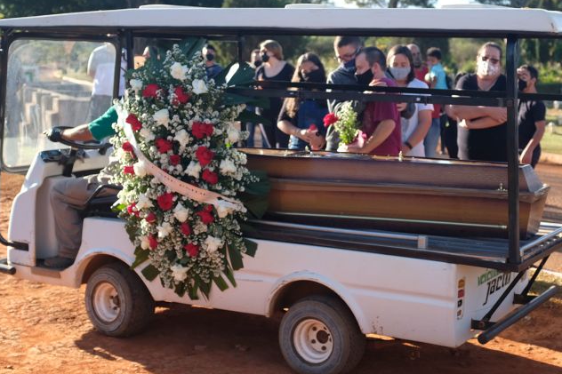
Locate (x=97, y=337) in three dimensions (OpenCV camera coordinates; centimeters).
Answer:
(-135, 111, 675)

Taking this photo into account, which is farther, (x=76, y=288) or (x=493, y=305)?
(x=76, y=288)

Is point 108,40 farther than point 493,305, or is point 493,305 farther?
point 108,40

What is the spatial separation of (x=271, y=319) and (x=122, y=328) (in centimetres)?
118

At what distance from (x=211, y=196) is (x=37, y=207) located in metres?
1.85

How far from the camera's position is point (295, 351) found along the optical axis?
5.83 m

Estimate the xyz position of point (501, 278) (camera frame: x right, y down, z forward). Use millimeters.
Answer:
(1457, 606, 5801)

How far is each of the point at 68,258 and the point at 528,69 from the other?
4725 mm

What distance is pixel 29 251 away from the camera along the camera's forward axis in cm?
693

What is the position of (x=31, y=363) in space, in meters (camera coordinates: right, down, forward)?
(-1.68, 1.19, 6.23)

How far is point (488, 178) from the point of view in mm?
5345

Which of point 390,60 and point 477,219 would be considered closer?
point 477,219

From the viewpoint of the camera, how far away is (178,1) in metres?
40.1

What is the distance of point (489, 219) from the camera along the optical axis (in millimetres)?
5317

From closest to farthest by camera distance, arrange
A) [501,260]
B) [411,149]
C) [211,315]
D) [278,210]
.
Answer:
1. [501,260]
2. [278,210]
3. [211,315]
4. [411,149]

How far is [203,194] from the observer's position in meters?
5.71

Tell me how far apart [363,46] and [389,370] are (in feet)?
11.2

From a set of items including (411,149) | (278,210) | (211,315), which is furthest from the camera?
(411,149)

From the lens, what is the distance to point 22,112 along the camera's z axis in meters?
7.51

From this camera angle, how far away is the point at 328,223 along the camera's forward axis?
5777 millimetres

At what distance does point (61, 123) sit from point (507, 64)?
13.8ft

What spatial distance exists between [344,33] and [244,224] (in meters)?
1.41

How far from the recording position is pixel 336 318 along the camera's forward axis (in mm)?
5554
